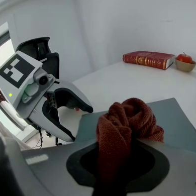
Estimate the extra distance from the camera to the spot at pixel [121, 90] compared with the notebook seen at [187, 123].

Approximately 0.157 meters.

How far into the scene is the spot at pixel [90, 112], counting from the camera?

Approximately 0.189 meters.

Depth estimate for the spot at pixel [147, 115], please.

Approximately 0.084 meters.

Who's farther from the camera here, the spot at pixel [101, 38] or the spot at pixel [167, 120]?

The spot at pixel [101, 38].

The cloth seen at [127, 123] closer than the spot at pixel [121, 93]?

Yes.

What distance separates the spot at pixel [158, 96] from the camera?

Approximately 0.158 meters.

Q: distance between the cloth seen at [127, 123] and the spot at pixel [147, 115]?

Approximately 0.029 meters.

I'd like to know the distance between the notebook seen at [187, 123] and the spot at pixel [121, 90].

Approximately 0.190 meters.

